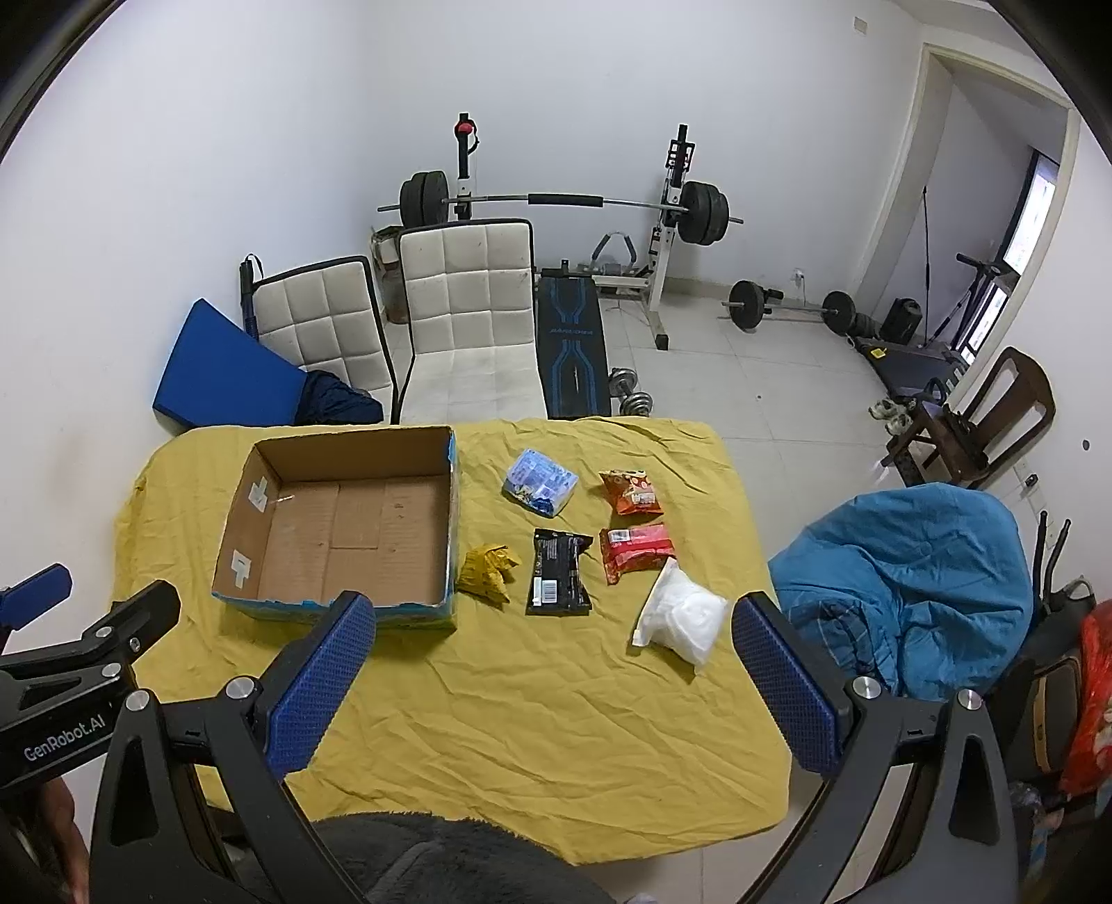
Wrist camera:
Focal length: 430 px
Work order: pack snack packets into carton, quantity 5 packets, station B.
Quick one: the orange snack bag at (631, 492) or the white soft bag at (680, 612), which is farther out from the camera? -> the orange snack bag
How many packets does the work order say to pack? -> The work order says to pack 5 packets.
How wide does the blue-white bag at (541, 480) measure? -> 9.9 cm
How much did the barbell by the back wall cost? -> The photo can't show what the barbell cost, so I can't tell.
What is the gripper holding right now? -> The gripper isn't holding anything; its jaws are open and empty.
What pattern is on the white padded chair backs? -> A grid of stitched squares
